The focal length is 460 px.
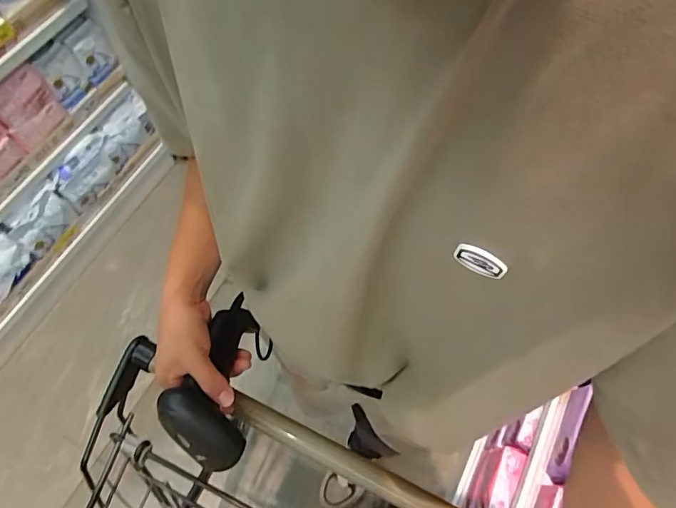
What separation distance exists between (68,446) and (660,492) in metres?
1.385

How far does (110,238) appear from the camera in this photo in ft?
4.501

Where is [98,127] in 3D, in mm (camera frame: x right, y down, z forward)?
(-647, -342, 1238)

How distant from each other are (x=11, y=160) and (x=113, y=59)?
14.01 inches

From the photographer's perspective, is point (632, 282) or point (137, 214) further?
point (137, 214)

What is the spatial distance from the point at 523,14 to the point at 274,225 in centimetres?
22.5

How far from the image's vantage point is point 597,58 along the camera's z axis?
0.434ft

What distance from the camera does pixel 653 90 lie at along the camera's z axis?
0.129 metres

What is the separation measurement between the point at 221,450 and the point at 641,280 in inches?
15.33

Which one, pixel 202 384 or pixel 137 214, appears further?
pixel 137 214

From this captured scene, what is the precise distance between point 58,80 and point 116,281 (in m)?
0.565

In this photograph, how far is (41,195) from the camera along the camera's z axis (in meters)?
1.164

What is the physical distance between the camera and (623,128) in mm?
138

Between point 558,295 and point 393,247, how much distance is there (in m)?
0.076

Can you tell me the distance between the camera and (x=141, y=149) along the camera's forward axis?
4.659 ft

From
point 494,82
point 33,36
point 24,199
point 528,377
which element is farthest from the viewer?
point 24,199

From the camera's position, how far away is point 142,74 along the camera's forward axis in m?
0.352

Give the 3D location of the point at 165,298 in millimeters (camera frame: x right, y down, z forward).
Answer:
(-169, 43, 446)

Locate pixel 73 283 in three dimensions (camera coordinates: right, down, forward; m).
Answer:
(-0.762, 0.085, 1.319)

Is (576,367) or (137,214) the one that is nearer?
(576,367)

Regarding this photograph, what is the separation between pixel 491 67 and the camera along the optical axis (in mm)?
146

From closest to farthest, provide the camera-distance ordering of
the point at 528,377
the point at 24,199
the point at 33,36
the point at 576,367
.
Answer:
the point at 576,367 < the point at 528,377 < the point at 33,36 < the point at 24,199

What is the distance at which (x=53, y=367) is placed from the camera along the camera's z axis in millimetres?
1276
